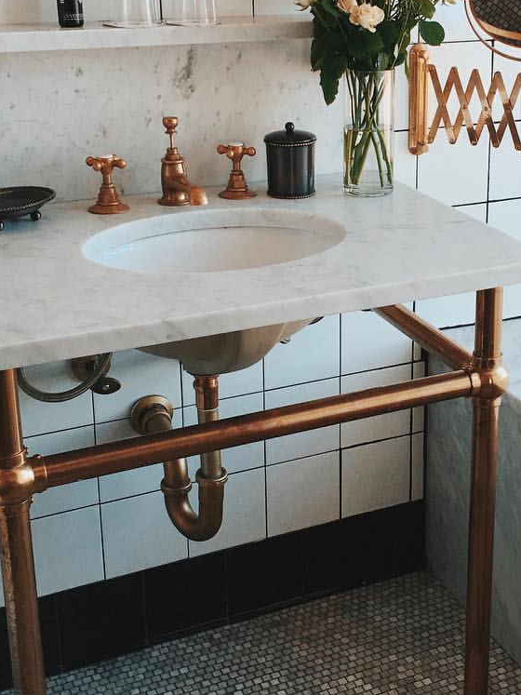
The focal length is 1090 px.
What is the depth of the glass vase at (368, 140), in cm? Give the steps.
Opposite edges: (368, 71), (367, 196)
Actual span ≈ 20.8 cm
Span in the image = √((368 - 367)² + (196 - 71)²) = 125 px
Distance from the camera = focal length × actual span / span in the image = 1090 × 20.8 / 125 = 181.4 cm
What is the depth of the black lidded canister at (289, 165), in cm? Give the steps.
Opposite edges: (289, 122), (289, 200)
Actual span ≈ 12.9 cm
Span in the image = 200 - 122 = 78 px
Distance from the camera = focal length × actual span / span in the image = 1090 × 12.9 / 78 = 180.3 cm
